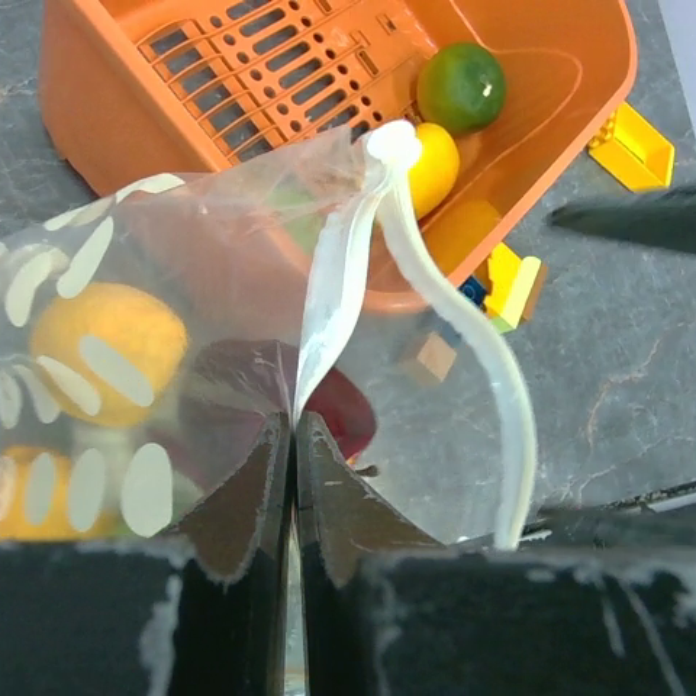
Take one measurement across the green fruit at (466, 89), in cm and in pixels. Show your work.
Real span ≈ 7.2 cm
Edges: (423, 67), (501, 108)
Apparent span = √((501 - 423)² + (108 - 67)²) = 88 px
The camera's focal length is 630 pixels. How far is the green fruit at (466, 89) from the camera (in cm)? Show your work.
Depth = focal length × real span / apparent span = 630 × 7.2 / 88 = 51.5 cm
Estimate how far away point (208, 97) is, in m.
0.45
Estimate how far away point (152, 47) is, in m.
0.43
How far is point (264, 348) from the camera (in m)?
0.14
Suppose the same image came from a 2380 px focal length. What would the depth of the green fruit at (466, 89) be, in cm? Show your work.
Depth = focal length × real span / apparent span = 2380 × 7.2 / 88 = 194.7 cm
